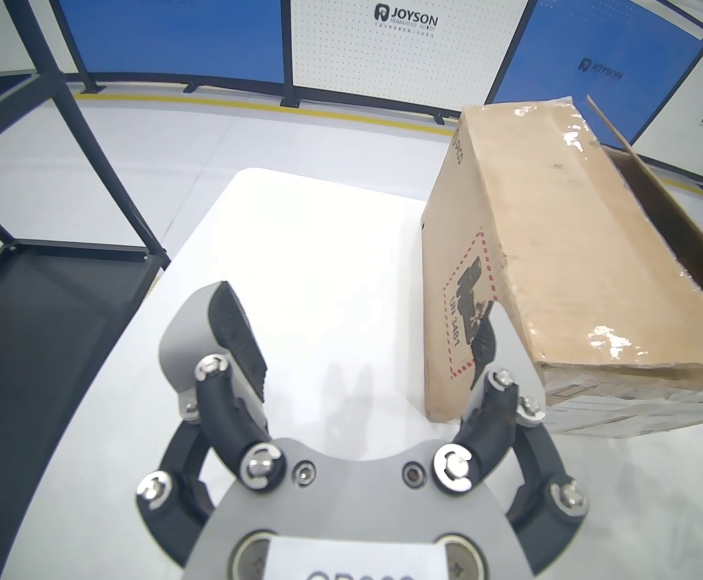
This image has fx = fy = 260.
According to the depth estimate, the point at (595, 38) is 1.52m from the camera.
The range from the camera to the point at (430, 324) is 0.28m.
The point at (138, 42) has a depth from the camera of 1.53m.
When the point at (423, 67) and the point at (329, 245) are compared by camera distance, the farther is the point at (423, 67).
